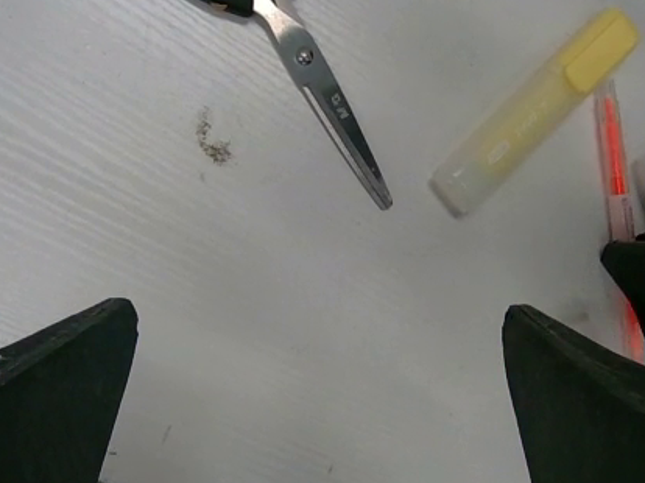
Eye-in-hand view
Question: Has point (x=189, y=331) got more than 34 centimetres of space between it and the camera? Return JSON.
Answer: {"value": false}

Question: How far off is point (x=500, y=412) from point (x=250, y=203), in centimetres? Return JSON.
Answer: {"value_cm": 15.0}

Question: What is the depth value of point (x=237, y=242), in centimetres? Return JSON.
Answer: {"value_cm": 24.7}

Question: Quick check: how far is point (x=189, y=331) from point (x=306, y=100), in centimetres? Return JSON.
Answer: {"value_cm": 10.5}

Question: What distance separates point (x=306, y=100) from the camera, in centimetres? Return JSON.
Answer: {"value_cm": 25.0}

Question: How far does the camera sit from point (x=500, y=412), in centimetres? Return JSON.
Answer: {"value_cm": 28.0}

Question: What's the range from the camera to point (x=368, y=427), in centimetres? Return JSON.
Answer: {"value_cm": 26.5}

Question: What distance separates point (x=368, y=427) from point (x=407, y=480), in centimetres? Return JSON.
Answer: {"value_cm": 3.2}

